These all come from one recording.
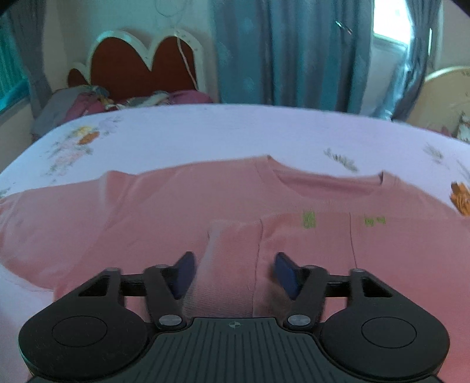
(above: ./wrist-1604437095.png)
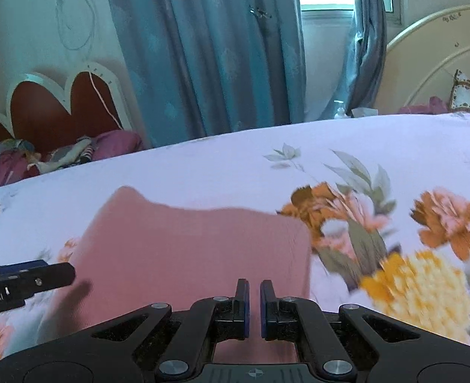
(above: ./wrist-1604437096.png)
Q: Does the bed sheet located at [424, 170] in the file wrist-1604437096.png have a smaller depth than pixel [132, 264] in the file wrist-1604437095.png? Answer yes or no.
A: No.
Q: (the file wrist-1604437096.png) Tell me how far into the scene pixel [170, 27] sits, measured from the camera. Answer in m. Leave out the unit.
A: 1.09
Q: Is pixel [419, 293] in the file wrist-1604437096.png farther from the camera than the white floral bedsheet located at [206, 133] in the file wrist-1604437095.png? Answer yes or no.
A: No.
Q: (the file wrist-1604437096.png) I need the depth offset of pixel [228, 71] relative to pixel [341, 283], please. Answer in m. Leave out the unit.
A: 0.94
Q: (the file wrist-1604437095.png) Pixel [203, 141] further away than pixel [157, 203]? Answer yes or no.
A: Yes.
